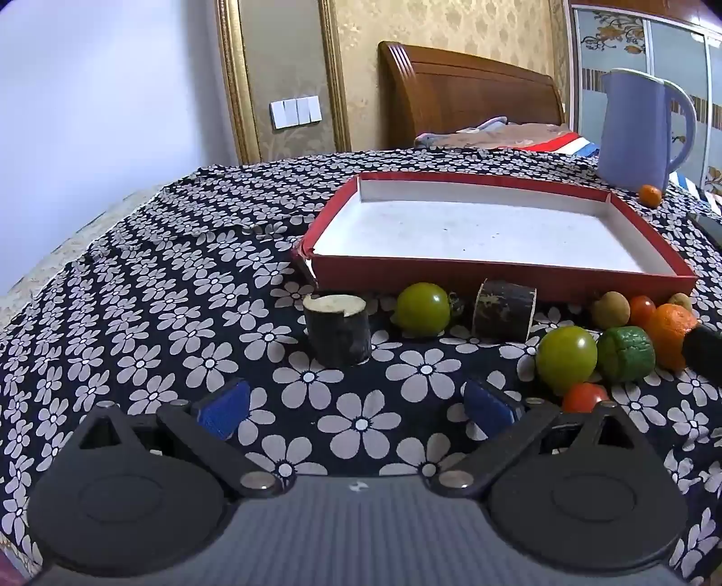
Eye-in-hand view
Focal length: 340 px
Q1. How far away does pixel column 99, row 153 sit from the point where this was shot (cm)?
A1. 69 cm

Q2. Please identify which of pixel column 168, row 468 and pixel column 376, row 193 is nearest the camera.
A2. pixel column 168, row 468

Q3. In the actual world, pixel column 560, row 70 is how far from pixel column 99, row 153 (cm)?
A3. 314 cm

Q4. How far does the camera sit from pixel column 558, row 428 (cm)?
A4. 8 cm

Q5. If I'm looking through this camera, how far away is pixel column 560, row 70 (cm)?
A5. 196 cm

